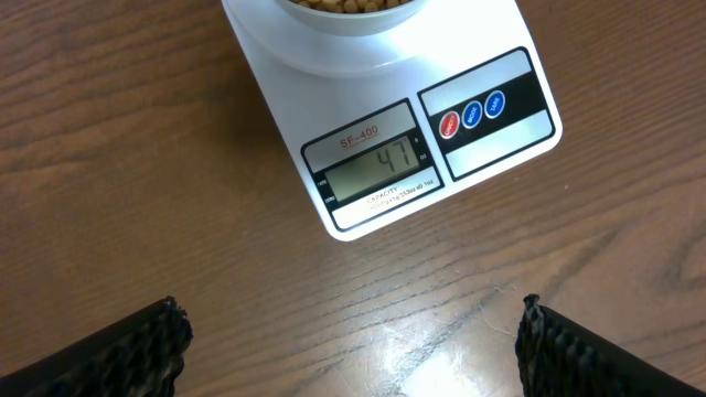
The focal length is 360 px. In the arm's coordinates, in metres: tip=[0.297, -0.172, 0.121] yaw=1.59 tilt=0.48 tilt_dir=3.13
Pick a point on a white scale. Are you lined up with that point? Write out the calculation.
White scale: pixel (413, 106)
Going straight down, the gripper lands at: (350, 257)
Error right in the picture ≈ 0.035 m
Error up in the picture ≈ 0.088 m
Picture right, in the arm's axes = (cos(yaw), sin(yaw)) = (cos(1.59), sin(1.59)) = (-0.019, 1.000)
Picture up, in the arm's axes = (-sin(yaw), cos(yaw)) = (-1.000, -0.019)
Move = error right × picture right + error up × picture up = 0.035 × (-0.019, 1.000) + 0.088 × (-1.000, -0.019) = (-0.089, 0.033) m
New position = tip + move = (0.297, -0.172) + (-0.089, 0.033) = (0.208, -0.139) m
Length of the move = √((-0.089)² + 0.033²) = 0.095 m
Lined up (within 0.02 m)? 0.095 ≥ 0.02, so no
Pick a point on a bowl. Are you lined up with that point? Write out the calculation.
Bowl: pixel (329, 22)
Going straight down, the gripper lands at: (350, 257)
Error right in the picture ≈ -0.010 m
Error up in the picture ≈ 0.109 m
Picture right, in the arm's axes = (cos(yaw), sin(yaw)) = (cos(1.59), sin(1.59)) = (-0.019, 1.000)
Picture up, in the arm's axes = (-sin(yaw), cos(yaw)) = (-1.000, -0.019)
Move = error right × picture right + error up × picture up = -0.010 × (-0.019, 1.000) + 0.109 × (-1.000, -0.019) = (-0.109, -0.012) m
New position = tip + move = (0.297, -0.172) + (-0.109, -0.012) = (0.188, -0.184) m
Length of the move = √((-0.109)² + (-0.012)²) = 0.110 m
Lined up (within 0.02 m)? 0.110 ≥ 0.02, so no
